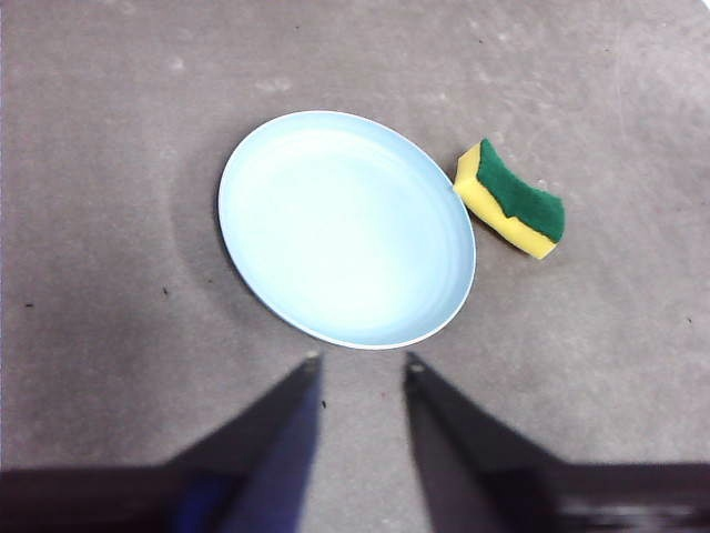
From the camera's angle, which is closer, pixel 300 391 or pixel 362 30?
pixel 300 391

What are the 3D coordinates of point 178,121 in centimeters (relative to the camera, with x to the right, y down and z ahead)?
(-14.2, -11.2, 38.8)

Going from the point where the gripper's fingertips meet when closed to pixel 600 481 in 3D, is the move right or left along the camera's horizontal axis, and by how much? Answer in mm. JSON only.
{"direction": "right", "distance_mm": 26}

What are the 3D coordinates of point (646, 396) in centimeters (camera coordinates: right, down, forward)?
(24.6, 11.3, 44.1)

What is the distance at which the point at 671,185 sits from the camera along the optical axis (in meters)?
0.606

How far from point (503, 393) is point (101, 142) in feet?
1.135

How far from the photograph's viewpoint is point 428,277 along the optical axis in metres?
0.402

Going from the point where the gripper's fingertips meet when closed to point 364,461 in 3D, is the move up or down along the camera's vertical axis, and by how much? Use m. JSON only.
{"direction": "down", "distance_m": 0.098}

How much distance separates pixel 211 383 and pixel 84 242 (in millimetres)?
120

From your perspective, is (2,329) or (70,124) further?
(70,124)

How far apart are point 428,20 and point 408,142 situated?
0.739 feet

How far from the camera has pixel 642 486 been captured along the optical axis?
0.054 meters

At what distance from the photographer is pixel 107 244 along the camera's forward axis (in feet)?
1.064

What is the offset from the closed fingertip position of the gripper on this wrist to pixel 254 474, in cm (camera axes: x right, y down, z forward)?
(-1.7, 0.5, -5.5)

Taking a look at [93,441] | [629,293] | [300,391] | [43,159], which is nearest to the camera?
[300,391]

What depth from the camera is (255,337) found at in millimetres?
333

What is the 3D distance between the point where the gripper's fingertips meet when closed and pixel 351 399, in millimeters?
216

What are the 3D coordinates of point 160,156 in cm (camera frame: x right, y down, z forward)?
(-14.8, -8.1, 36.8)

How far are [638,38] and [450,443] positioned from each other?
0.858 meters

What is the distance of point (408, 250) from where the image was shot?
0.408 m

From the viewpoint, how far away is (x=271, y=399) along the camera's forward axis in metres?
0.103

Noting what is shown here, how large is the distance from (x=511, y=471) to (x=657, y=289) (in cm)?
52.7

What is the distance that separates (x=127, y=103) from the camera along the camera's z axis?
37.8 cm

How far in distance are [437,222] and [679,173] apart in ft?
1.277

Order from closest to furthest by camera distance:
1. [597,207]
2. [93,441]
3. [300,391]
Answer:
[300,391] < [93,441] < [597,207]

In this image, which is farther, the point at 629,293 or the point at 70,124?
the point at 629,293

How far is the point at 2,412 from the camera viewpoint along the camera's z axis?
10.39 inches
